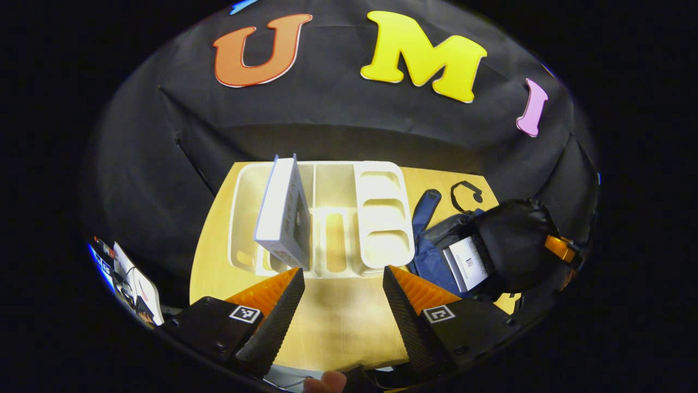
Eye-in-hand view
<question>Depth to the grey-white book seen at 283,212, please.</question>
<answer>20.4 cm</answer>
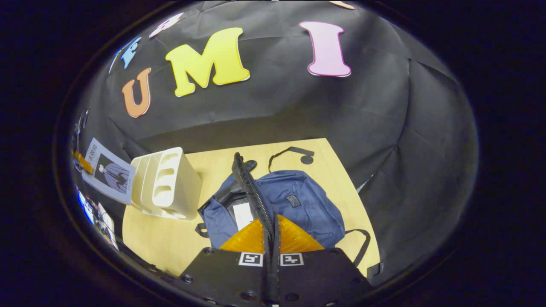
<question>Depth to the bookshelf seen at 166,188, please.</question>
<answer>36.5 cm</answer>
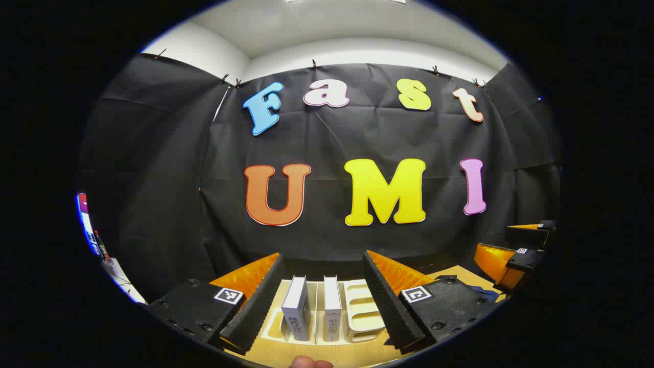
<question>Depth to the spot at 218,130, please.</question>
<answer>62.5 cm</answer>
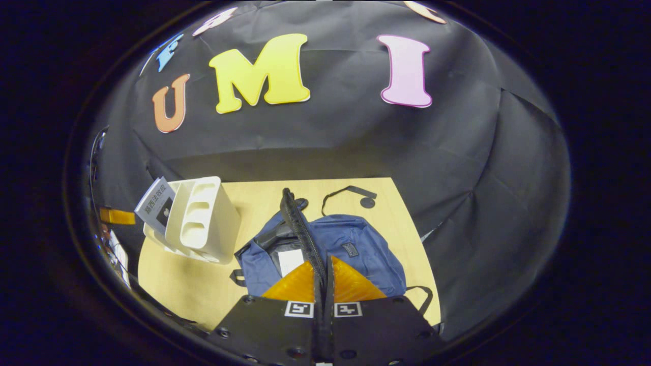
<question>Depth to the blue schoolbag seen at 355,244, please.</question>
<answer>41.7 cm</answer>
